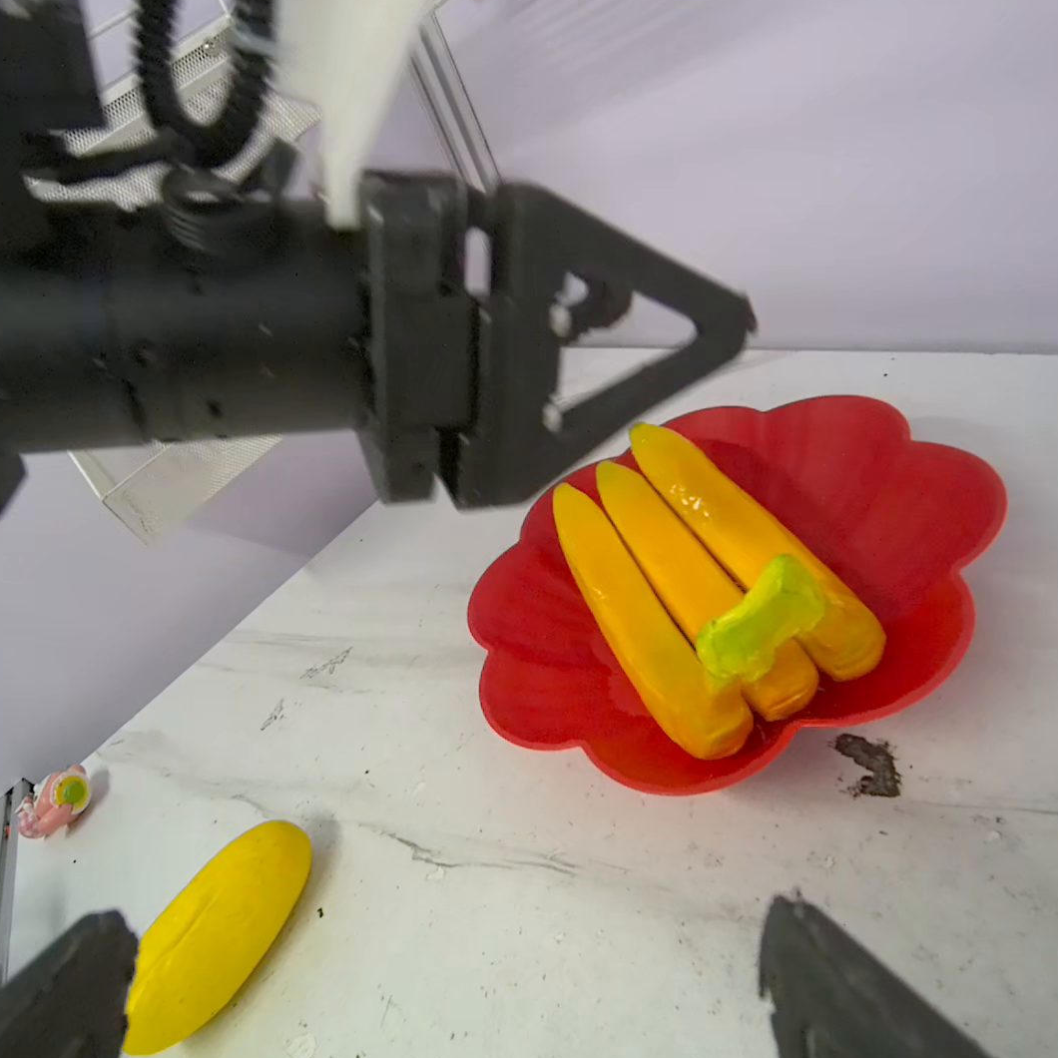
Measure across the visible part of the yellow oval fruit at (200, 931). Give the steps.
Real size ≈ 5.3 cm
Endpoints: (169, 906), (251, 972)
Size in pixels = √((251 - 169)² + (972 - 906)²) = 105 px
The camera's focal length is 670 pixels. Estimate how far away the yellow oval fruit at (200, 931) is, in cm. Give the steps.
Depth = focal length × real size / size in pixels = 670 × 5.3 / 105 = 33.8 cm
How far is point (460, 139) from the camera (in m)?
0.703
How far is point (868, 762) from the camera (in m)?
0.278
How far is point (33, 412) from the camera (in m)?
0.151
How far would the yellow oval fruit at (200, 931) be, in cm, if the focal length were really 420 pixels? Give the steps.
Depth = focal length × real size / size in pixels = 420 × 5.3 / 105 = 21.2 cm
